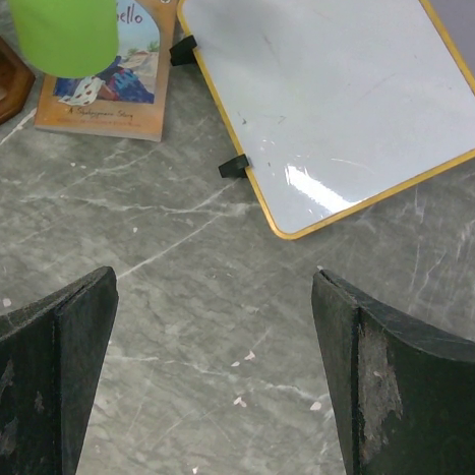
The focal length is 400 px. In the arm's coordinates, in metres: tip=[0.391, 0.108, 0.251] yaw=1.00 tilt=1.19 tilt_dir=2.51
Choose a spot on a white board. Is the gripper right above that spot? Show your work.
White board: at (349, 103)
Going straight down, the gripper lands at: (187, 321)
Gap right in the picture ≈ 0.136 m
Gap up in the picture ≈ 0.193 m
Picture right, in the arm's axes = (cos(yaw), sin(yaw)) = (cos(1.00), sin(1.00)) = (0.540, 0.841)
Picture up, in the arm's axes = (-sin(yaw), cos(yaw)) = (-0.841, 0.540)
Move = gap right * picture right + gap up * picture up = 0.136 * (0.540, 0.841) + 0.193 * (-0.841, 0.540) = (-0.089, 0.219) m
Target = tip + move = (0.391, 0.108) + (-0.089, 0.219) = (0.302, 0.327) m
Distance to move = sqrt((-0.089)^2 + 0.219^2) = 0.236 m
Lined up (within 0.02 m)? 0.236 >= 0.02, so no
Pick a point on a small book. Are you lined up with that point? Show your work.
Small book: at (118, 103)
Going straight down, the gripper lands at: (187, 321)
Gap right in the picture ≈ -0.082 m
Gap up in the picture ≈ 0.223 m
Picture right, in the arm's axes = (cos(yaw), sin(yaw)) = (cos(1.00), sin(1.00)) = (0.540, 0.841)
Picture up, in the arm's axes = (-sin(yaw), cos(yaw)) = (-0.841, 0.540)
Move = gap right * picture right + gap up * picture up = -0.082 * (0.540, 0.841) + 0.223 * (-0.841, 0.540) = (-0.232, 0.051) m
Target = tip + move = (0.391, 0.108) + (-0.232, 0.051) = (0.159, 0.159) m
Distance to move = sqrt((-0.232)^2 + 0.051^2) = 0.238 m
Lined up (within 0.02 m)? 0.238 >= 0.02, so no
